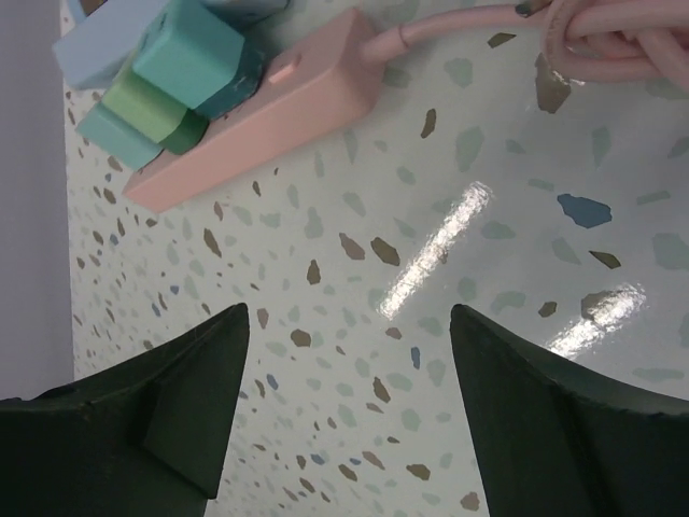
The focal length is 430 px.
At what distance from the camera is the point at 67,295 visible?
1.868 ft

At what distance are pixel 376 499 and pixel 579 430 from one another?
323 mm

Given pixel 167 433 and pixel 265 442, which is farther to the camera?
pixel 265 442

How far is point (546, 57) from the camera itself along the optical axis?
135 millimetres

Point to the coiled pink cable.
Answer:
(604,38)

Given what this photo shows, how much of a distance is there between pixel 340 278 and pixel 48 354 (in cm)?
60.4

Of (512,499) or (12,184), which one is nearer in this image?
(512,499)

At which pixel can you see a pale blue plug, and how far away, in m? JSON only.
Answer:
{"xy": [103, 42], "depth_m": 0.235}

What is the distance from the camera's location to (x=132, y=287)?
438mm

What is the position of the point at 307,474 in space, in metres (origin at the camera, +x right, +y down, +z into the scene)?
(-0.043, 0.195, 0.393)

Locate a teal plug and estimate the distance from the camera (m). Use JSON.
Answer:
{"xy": [199, 49], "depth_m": 0.179}

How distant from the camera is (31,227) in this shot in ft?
1.52

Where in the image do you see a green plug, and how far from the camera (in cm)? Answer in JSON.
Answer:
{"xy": [152, 108], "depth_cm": 20.6}

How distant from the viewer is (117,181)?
14.65 inches

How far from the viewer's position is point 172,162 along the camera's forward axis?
9.39 inches

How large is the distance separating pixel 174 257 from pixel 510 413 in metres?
0.34

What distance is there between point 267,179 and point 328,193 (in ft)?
0.16

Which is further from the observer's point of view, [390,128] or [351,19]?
[390,128]

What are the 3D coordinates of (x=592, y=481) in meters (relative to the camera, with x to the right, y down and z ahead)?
(0.037, 0.033, 0.064)

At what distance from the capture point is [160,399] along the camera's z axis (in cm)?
8.0

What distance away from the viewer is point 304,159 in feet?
0.81
